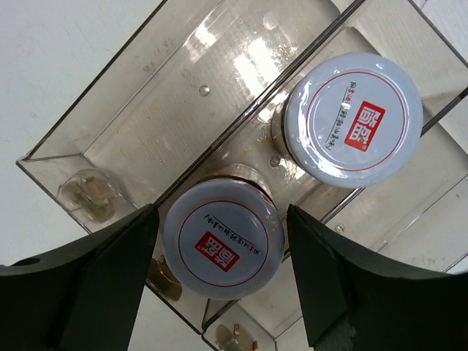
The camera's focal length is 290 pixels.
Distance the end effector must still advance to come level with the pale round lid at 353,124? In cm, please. Approx. 2.0 cm.
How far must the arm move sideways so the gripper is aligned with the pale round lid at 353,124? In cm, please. 6.0 cm to the right, roughly.
